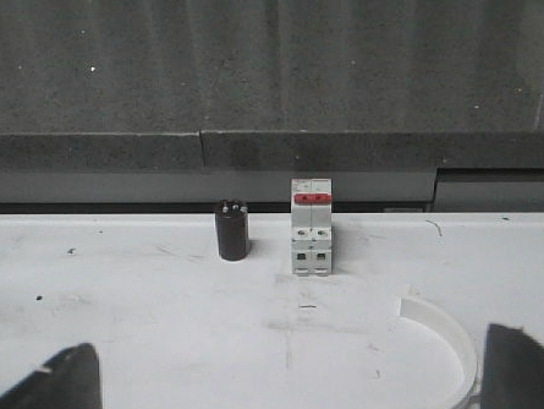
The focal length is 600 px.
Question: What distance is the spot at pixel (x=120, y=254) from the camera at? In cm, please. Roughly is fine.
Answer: 57 centimeters

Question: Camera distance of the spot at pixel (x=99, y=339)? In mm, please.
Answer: 485 millimeters

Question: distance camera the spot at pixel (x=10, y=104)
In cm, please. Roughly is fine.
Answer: 62 centimeters

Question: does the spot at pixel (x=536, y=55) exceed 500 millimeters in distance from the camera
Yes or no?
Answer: Yes

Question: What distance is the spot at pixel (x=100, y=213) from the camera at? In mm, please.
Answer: 630 millimeters

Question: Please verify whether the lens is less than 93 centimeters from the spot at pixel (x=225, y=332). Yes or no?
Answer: Yes

